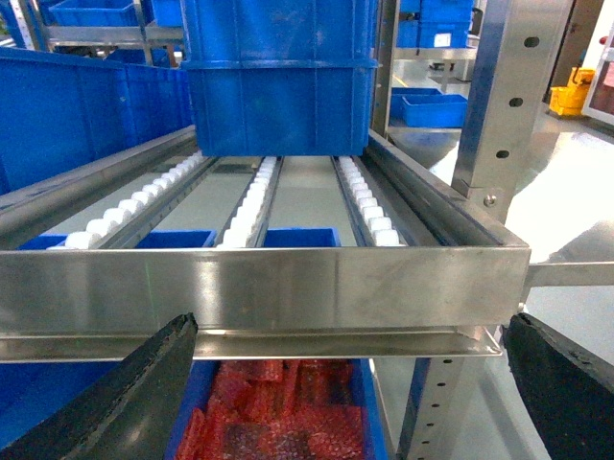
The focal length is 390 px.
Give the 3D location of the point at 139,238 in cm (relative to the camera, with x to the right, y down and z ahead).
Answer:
(-20.2, 0.0, 44.6)

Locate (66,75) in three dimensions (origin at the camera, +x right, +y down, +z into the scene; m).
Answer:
(-0.352, -0.233, 0.546)

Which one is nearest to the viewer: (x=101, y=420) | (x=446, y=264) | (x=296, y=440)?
(x=101, y=420)

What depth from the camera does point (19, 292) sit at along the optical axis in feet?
0.926

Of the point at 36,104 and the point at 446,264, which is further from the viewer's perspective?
the point at 36,104

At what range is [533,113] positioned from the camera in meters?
0.347

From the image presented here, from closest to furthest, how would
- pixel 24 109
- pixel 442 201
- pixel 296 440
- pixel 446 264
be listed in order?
pixel 446 264, pixel 442 201, pixel 24 109, pixel 296 440

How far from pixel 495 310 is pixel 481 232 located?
6.4 centimetres

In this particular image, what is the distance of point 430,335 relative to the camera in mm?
307

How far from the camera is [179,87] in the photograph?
0.981 metres

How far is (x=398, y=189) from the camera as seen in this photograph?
0.567 m

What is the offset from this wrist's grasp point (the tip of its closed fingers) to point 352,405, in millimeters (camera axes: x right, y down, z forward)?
(66, 304, 649)

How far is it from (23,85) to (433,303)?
1.740ft

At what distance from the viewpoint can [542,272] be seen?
1.578 feet

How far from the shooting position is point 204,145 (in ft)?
2.398

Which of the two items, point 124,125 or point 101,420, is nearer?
point 101,420

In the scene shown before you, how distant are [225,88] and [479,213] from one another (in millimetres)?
515

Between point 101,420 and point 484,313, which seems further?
point 484,313

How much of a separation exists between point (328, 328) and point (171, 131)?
814mm

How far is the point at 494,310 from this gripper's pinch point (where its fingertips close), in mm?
231

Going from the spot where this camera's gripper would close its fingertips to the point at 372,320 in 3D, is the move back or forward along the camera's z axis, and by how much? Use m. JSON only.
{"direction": "forward", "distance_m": 0.190}

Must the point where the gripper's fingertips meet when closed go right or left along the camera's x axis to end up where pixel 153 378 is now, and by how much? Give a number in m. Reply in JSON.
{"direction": "left", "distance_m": 0.041}

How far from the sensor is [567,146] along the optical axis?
0.930 m

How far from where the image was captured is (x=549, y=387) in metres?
0.084

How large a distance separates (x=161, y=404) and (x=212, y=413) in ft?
2.262

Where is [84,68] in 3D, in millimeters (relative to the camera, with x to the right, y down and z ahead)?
(-351, -261, 589)

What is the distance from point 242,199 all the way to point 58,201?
0.687 feet
